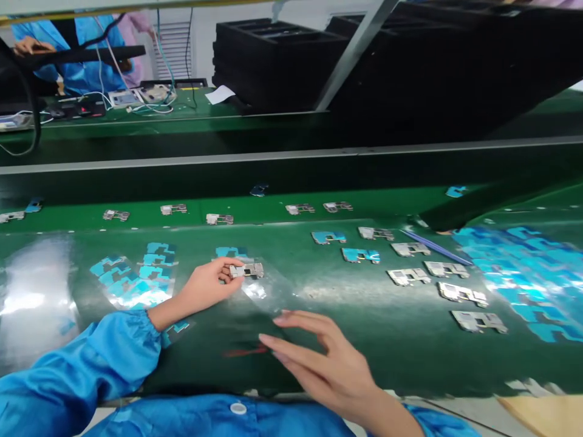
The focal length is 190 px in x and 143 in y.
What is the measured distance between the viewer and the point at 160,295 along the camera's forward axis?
0.31 m

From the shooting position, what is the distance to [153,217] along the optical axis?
0.40m

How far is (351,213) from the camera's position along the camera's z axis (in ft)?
2.08

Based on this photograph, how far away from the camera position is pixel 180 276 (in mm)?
343

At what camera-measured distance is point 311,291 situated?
0.44 meters

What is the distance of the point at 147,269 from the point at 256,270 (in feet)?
0.73

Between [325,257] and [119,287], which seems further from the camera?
[325,257]

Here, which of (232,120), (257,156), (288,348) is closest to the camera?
(288,348)

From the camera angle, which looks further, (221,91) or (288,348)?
(221,91)

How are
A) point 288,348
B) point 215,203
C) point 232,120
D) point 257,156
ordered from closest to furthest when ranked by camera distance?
point 288,348, point 215,203, point 257,156, point 232,120

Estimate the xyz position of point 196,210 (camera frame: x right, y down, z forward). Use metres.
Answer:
(-0.220, -0.027, 0.458)

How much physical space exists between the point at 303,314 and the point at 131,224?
0.41 m

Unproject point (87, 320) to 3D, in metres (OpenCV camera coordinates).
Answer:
(-0.341, 0.255, 0.227)

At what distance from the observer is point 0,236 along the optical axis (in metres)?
0.20

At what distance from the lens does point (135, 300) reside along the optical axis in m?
0.28

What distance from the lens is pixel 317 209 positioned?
604 millimetres

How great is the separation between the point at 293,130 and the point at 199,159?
478mm

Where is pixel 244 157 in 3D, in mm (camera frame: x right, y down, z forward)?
(-151, -287, 707)

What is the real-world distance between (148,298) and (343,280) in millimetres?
394

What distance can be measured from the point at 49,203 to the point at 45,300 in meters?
0.57

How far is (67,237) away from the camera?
0.28m

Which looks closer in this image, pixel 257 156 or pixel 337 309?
pixel 337 309

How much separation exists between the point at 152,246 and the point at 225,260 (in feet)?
0.57
